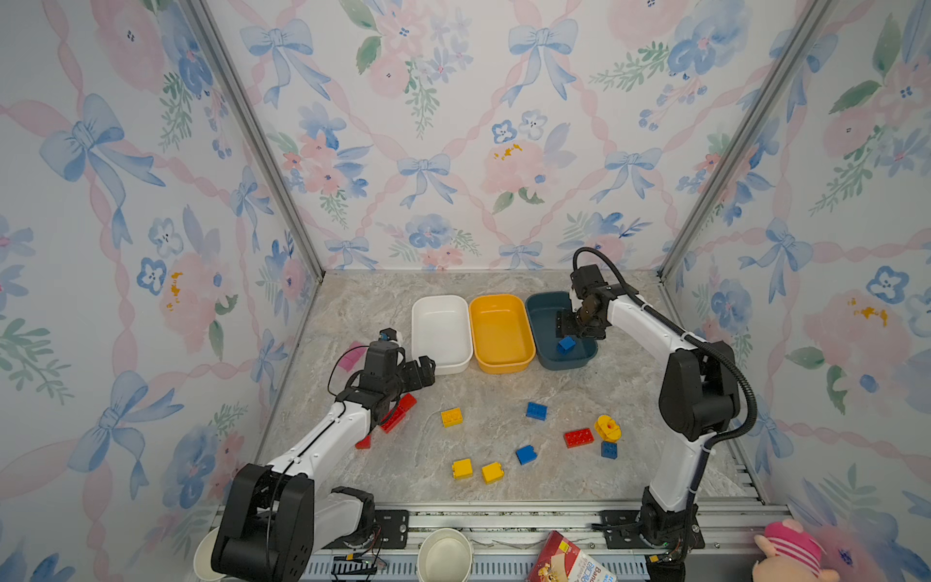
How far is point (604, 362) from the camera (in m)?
1.020
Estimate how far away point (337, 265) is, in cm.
124.7
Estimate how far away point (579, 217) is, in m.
1.108
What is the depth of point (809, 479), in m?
0.733
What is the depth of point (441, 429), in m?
0.892
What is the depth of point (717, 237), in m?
1.015
